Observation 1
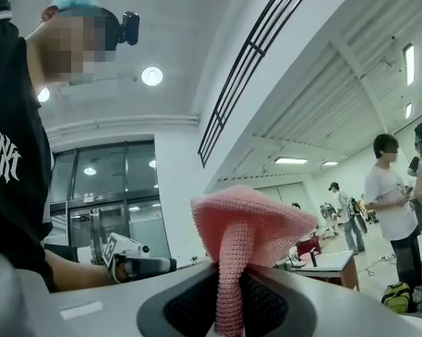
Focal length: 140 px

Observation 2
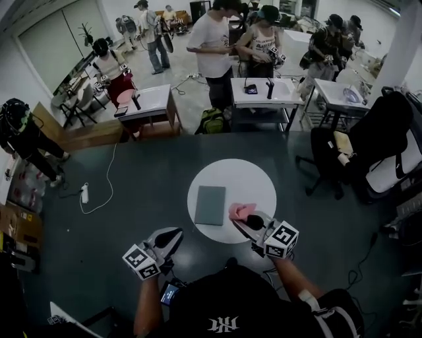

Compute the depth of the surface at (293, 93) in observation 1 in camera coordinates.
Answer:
1.80m
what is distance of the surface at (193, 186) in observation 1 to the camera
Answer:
3.78m
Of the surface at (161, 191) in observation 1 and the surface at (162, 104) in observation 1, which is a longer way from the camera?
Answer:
the surface at (162, 104) in observation 1
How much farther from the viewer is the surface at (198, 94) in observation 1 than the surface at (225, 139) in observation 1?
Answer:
1.44m
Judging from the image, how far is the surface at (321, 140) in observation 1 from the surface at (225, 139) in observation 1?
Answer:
2.88m
